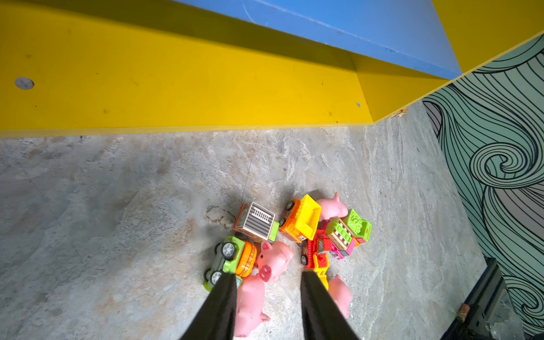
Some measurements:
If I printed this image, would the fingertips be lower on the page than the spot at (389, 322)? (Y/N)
N
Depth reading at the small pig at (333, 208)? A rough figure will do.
about 24 centimeters
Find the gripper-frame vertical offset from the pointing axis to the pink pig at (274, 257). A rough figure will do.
6 centimeters down
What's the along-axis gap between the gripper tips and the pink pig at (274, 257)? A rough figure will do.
about 7 centimeters
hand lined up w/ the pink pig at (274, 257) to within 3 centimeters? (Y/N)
N
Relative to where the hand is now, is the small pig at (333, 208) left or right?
right
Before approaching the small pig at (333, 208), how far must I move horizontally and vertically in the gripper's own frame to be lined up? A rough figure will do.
8 centimeters to the right, 6 centimeters down
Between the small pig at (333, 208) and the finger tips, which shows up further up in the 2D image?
the small pig at (333, 208)
